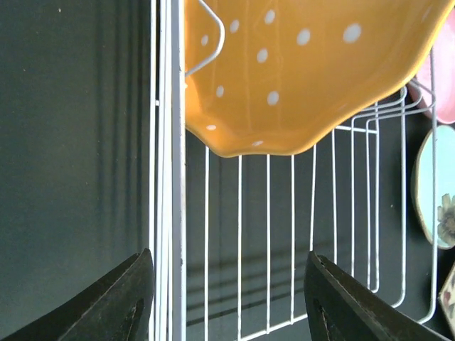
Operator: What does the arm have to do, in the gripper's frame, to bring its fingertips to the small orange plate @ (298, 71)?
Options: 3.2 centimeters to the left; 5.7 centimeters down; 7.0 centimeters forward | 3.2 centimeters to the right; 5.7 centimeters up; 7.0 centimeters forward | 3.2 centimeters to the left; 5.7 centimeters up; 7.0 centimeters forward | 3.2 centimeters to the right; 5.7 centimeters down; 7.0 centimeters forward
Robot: 3.2 centimeters to the right; 5.7 centimeters up; 7.0 centimeters forward
